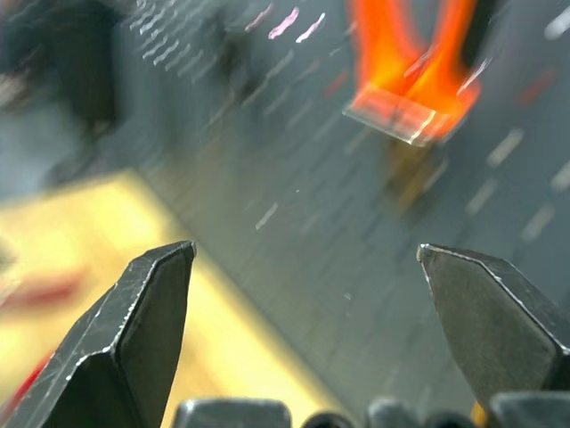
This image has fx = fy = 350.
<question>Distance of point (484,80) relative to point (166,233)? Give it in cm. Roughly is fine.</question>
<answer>About 40 centimeters.</answer>
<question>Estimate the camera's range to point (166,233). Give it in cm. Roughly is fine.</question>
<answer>It's about 45 centimeters away.</answer>
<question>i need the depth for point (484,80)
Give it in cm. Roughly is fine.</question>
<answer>Its depth is about 14 centimeters.</answer>
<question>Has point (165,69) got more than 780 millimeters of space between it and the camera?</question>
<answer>No.</answer>
